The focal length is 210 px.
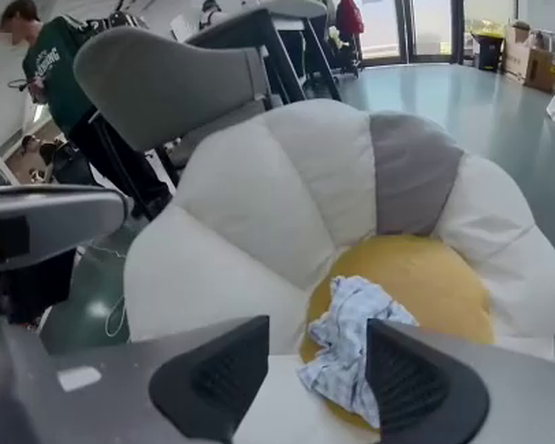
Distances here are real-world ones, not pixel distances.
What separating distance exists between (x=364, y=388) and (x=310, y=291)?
227 mm

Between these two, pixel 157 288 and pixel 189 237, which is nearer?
pixel 157 288

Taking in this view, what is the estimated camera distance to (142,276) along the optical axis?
295 mm

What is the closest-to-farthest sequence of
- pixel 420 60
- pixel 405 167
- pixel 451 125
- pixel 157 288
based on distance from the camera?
pixel 157 288 < pixel 405 167 < pixel 451 125 < pixel 420 60

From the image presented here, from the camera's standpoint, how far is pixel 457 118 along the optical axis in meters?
0.97

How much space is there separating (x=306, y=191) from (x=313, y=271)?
167 mm

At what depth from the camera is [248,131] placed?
40.9 cm

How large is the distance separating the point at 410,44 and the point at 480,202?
3.19 m

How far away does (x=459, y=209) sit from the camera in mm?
339

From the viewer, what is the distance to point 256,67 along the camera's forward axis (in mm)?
410

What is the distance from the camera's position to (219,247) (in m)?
0.35

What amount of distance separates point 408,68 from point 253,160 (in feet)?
10.02

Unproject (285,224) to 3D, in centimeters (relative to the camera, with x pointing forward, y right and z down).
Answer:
(39.6, 1.4, 0.5)

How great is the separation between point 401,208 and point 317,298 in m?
0.28

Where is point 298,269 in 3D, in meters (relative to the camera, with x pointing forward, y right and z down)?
(0.408, 0.041, 0.097)

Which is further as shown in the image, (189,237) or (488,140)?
(488,140)

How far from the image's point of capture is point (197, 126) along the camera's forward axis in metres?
0.43

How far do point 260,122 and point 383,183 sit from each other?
12.08 inches

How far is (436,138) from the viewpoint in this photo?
1.237ft

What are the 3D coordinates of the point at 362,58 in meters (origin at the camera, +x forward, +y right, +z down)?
(2.342, 1.140, -2.414)

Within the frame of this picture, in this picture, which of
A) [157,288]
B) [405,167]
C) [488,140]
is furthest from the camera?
[488,140]

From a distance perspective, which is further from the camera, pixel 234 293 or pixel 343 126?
pixel 343 126

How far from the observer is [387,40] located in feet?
6.62
